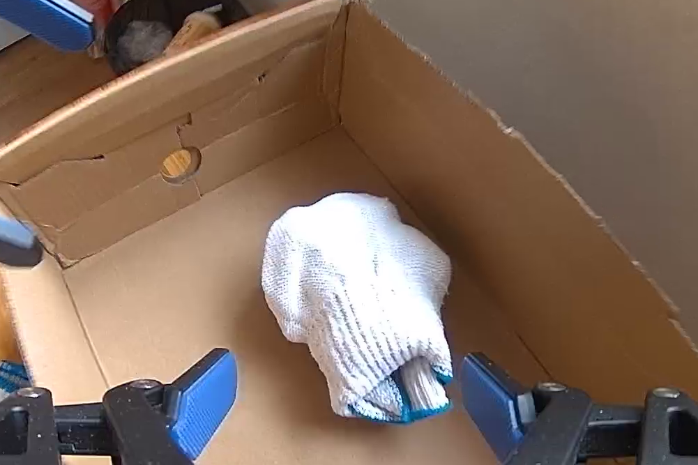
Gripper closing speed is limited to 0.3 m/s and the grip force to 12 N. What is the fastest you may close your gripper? I may close my gripper at up to 0.3 m/s.
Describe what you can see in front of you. I'm looking down into an open cardboard box with a bundled white knit glove with a teal edge lying inside. Black gripper parts with blue pads reach in from the edges of the view. Some clutter on a wooden surface is visible outside the box.
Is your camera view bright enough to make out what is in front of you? Yes, the scene is well lit and the main items are easy to make out.
Please work out how wide the rolled white glove near x=358, y=296 is. 3.4 inches
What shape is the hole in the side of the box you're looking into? Roughly round
